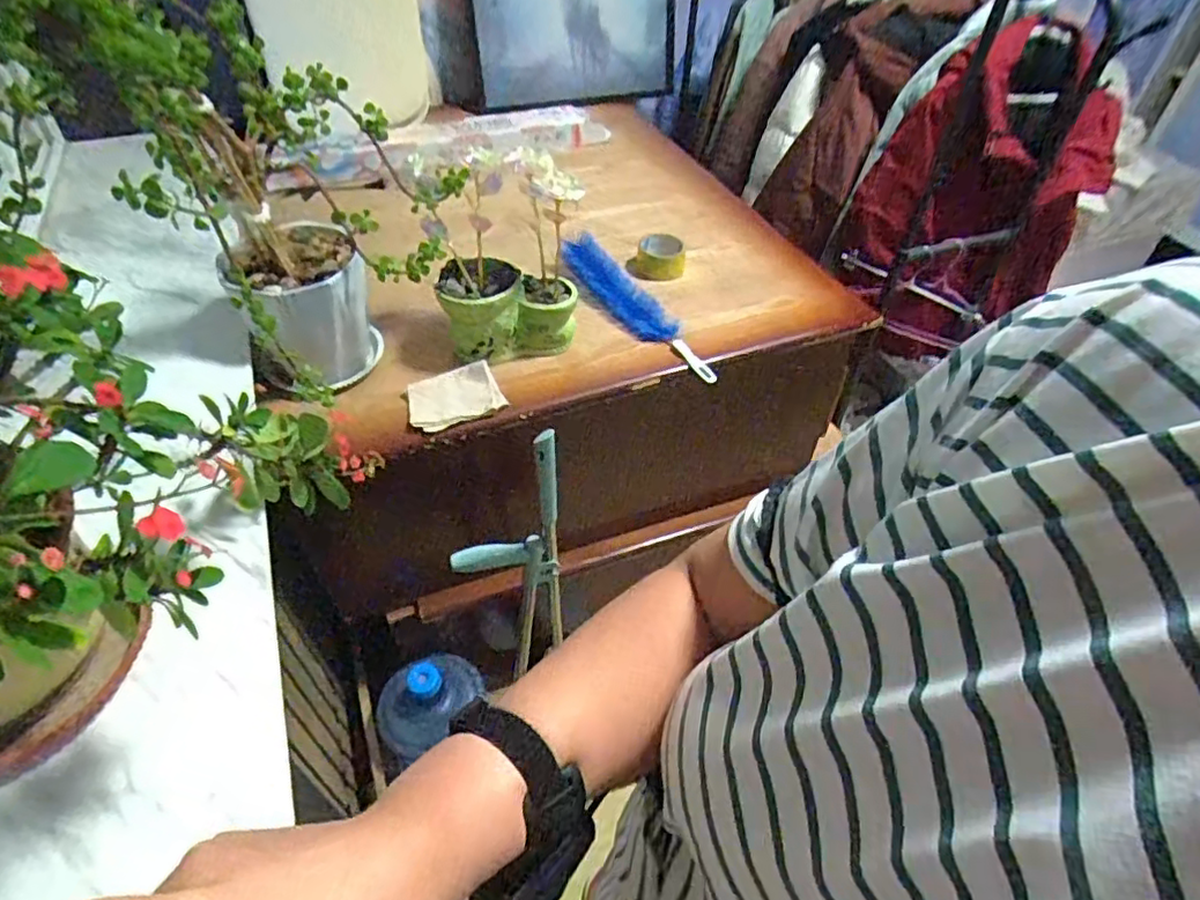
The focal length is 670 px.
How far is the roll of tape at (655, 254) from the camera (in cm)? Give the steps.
Opposite edges: (626, 261), (685, 261)
Real size ≈ 10.6 cm
Apparent size = 685 - 626 = 59 px
Depth = focal length * real size / apparent size = 670 * 10.6 / 59 = 120.4 cm
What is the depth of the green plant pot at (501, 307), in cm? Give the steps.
Opposite edges: (437, 300), (578, 300)
Real size ≈ 21.3 cm
Apparent size = 578 - 437 = 141 px
Depth = focal length * real size / apparent size = 670 * 21.3 / 141 = 101.2 cm
